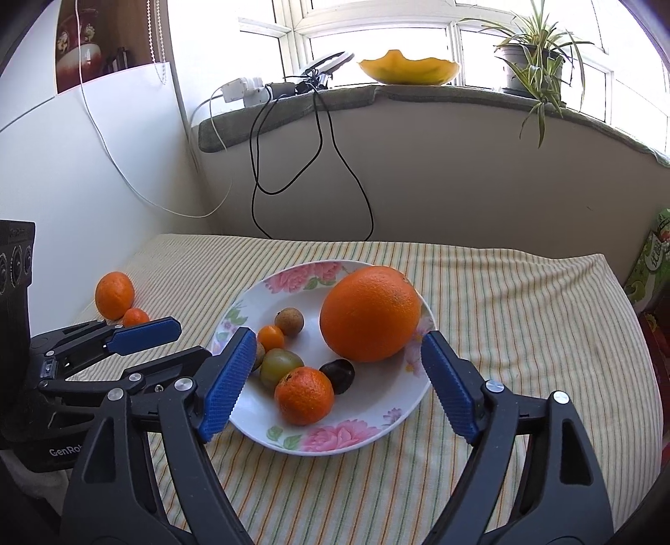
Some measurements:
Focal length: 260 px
Query: Roughly how far is the spot at [511, 422] from the flowered white plate near [327, 440] in the actual scene? Use a full sentence.
Result: The segment joining the spot at [511, 422] and the flowered white plate near [327, 440] has a length of 110 mm.
Query: Guess how far the power strip near [247, 90] is from the lens. Use a full sentence.
Result: Along the camera's viewing axis, the power strip near [247, 90] is 421 mm out.
Query: Please compute the straight-line distance between the small mandarin near [135, 317] and the power strip near [247, 90]. Use a full sentence.
Result: Between the small mandarin near [135, 317] and the power strip near [247, 90], the distance is 467 mm.
Query: How far is the yellow bowl near [408, 69] located from the dark fruit near [338, 375]? Use a full sentence.
Result: The distance of the yellow bowl near [408, 69] from the dark fruit near [338, 375] is about 429 mm.
Query: Please tell me the depth of the spot at [390, 320] as seen from the camera. Use a full sentence.
Result: Looking through the camera, the spot at [390, 320] is about 149 mm away.
Query: How much farther into the scene does the small mandarin near [135, 317] lie than the dark fruit near [338, 375]? Use a full sentence.
Result: The front-to-back separation from the dark fruit near [338, 375] back to the small mandarin near [135, 317] is 65 mm.
